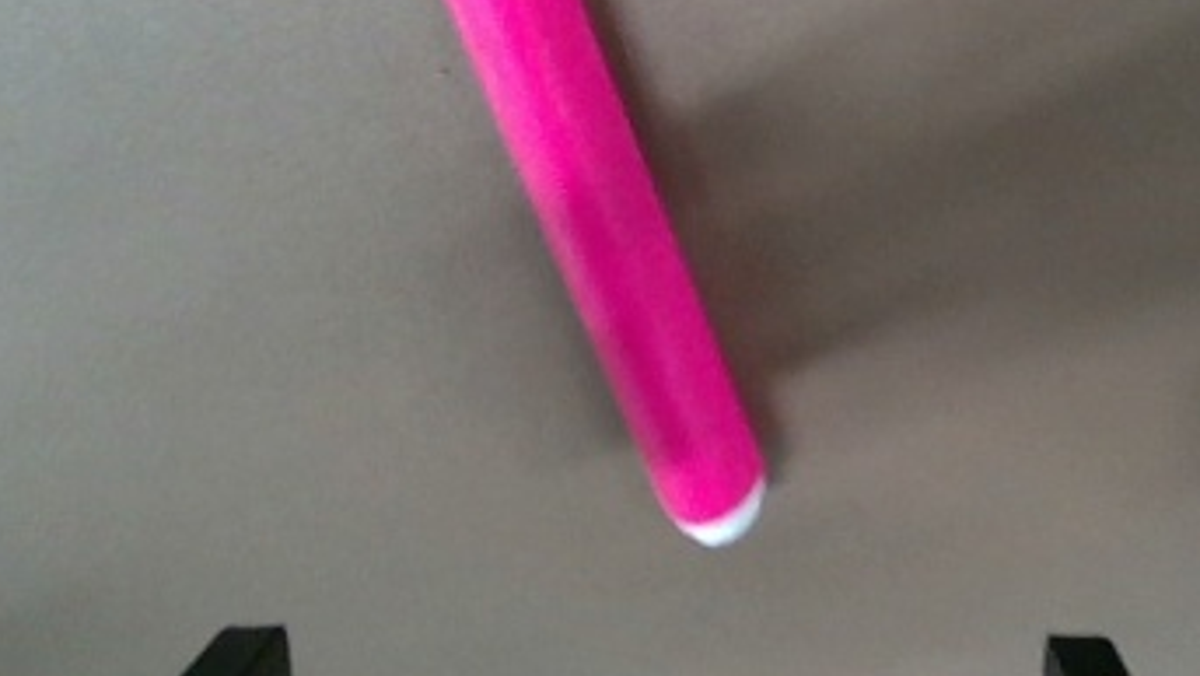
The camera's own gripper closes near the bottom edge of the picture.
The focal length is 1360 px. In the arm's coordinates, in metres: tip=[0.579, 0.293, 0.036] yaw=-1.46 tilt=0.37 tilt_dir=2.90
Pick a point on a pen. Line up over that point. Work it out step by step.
Pen: pixel (547, 103)
Where the gripper would land: (720, 511)
Gap right in the picture ≈ -0.019 m
Gap up in the picture ≈ 0.062 m
Picture right, in the arm's axes = (cos(yaw), sin(yaw)) = (cos(-1.46), sin(-1.46)) = (0.111, -0.994)
Picture up, in the arm's axes = (-sin(yaw), cos(yaw)) = (0.994, 0.111)
Move = gap right × picture right + gap up × picture up = -0.019 × (0.111, -0.994) + 0.062 × (0.994, 0.111) = (0.060, 0.026) m
Target = tip + move = (0.579, 0.293) + (0.060, 0.026) = (0.639, 0.319) m
Distance to move = √(0.060² + 0.026²) = 0.065 m
Already lined up (within 0.02 m)? 0.065 ≥ 0.02, so no
